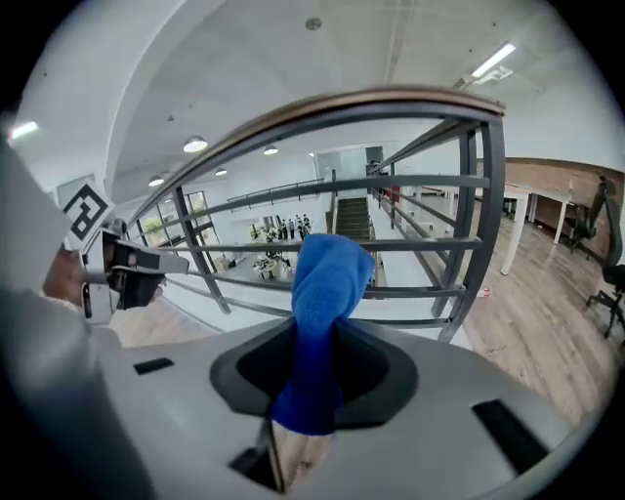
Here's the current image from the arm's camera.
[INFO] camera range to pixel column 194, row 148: 2.34 m
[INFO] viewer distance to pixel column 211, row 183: 6.89 m
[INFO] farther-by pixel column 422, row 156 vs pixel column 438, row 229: 2.51 m
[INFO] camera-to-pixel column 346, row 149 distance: 6.64 m
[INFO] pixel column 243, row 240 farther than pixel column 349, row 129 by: 4.41 m
